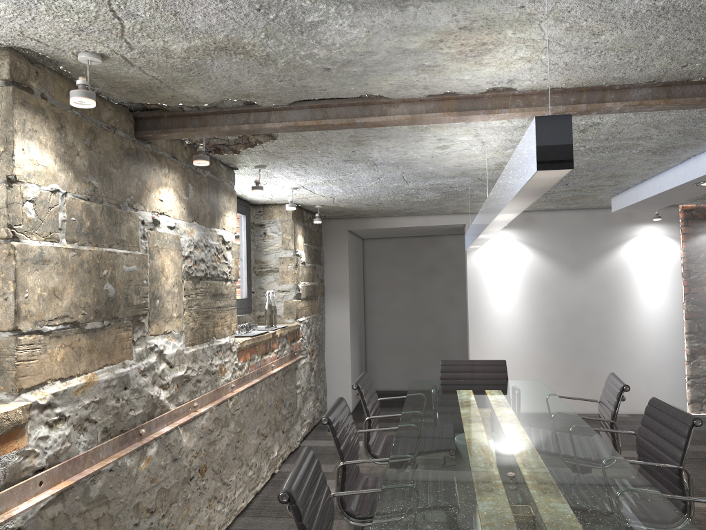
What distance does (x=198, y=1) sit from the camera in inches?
62.6

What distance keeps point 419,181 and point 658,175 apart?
1.72 metres

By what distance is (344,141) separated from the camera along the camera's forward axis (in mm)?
3171

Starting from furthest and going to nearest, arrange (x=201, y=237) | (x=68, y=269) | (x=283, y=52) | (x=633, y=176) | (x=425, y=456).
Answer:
(x=633, y=176) → (x=201, y=237) → (x=425, y=456) → (x=68, y=269) → (x=283, y=52)

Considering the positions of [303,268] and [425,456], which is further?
[303,268]

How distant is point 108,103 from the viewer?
7.85ft

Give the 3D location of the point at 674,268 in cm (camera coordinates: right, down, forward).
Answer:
(332, 4, 632)

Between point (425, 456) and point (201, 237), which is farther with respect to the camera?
point (201, 237)

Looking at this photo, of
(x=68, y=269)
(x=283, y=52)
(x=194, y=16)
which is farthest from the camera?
(x=68, y=269)

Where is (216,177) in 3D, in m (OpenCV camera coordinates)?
(-0.79, -0.51, 3.55)

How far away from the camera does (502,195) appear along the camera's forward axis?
6.15 feet

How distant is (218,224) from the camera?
11.7 feet

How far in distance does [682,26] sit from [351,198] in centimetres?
360

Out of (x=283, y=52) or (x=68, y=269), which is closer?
(x=283, y=52)

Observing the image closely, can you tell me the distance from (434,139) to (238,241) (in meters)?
2.43

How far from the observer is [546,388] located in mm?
3954

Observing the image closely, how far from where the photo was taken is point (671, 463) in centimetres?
253

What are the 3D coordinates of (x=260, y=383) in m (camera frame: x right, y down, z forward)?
(-0.64, 0.83, 4.27)

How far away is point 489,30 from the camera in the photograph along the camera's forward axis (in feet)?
5.96

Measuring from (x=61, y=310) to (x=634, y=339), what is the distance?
5.84m

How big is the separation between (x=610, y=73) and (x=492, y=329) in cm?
458

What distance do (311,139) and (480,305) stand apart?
13.0 feet

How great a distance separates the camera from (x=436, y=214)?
6671 mm
